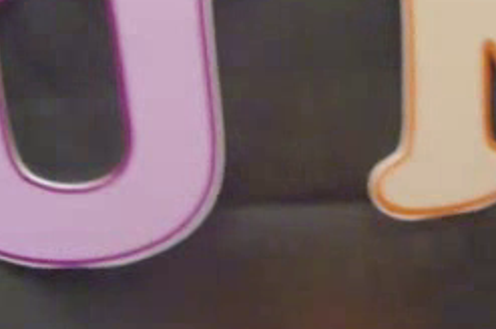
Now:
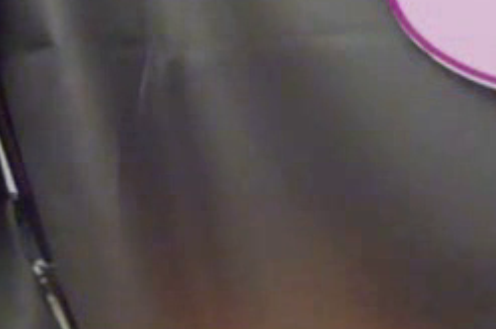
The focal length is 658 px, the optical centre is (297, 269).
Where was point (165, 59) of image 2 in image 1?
out of view
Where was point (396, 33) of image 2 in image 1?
out of view
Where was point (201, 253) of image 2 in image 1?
out of view
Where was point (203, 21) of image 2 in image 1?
out of view
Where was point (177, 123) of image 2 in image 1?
out of view
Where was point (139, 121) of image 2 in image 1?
out of view
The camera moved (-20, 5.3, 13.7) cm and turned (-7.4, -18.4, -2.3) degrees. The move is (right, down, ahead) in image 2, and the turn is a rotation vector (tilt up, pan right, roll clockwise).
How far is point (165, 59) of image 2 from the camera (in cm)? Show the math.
In image 1: out of view, so can't triangulate
Depth ≈ 40.4 cm
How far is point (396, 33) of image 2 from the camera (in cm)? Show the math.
In image 1: out of view, so can't triangulate
Depth ≈ 39.6 cm
